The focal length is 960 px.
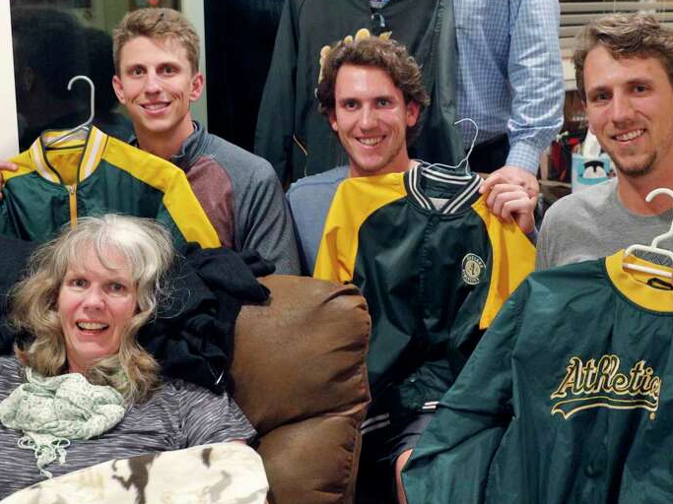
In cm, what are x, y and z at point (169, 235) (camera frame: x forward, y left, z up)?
(196, 34, 3)

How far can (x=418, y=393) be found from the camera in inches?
79.5

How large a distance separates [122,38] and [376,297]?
0.83 meters

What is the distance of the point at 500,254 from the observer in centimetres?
204

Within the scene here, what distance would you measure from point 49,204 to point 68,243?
32 centimetres

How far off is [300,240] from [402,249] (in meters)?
0.31

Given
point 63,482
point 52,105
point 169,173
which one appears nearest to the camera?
point 63,482

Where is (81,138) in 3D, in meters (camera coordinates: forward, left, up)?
(2.12, 0.56, 0.25)

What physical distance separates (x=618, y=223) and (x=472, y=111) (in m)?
1.00

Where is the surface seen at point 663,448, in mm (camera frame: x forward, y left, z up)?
(1505, -507, -303)

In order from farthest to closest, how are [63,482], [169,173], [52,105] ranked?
[52,105], [169,173], [63,482]

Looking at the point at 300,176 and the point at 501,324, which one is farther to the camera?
the point at 300,176

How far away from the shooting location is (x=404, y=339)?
2032 mm

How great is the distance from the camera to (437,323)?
2.05 m

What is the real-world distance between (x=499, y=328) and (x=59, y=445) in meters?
0.78

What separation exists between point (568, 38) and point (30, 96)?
7.82 feet

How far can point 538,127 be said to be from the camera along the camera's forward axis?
8.29 feet

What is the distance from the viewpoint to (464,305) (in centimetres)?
204

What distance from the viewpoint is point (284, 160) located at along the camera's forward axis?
2669 millimetres

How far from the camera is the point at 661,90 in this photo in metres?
1.67

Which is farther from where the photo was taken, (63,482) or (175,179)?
(175,179)

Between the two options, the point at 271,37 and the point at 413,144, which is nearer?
the point at 413,144

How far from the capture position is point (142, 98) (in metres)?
2.15
